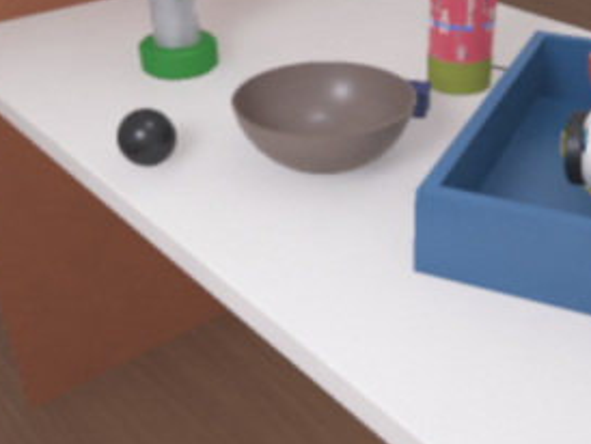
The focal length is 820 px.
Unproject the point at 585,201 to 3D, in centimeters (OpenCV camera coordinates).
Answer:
(26.1, -1.8, 71.4)

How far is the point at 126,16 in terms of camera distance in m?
1.197

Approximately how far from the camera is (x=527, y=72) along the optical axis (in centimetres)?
82.0

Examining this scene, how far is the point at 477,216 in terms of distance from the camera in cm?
59.1

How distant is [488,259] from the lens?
1.988ft

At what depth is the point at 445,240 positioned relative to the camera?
2.020 feet

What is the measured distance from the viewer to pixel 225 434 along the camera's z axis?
142.4 centimetres

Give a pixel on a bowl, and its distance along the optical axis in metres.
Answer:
(324, 111), 0.858 metres

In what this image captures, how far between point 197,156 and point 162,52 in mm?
206

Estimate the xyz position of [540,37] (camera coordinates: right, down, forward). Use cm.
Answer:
(26.6, -20.1, 86.2)

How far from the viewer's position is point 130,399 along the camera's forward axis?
1.509 metres

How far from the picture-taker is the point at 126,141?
780 millimetres
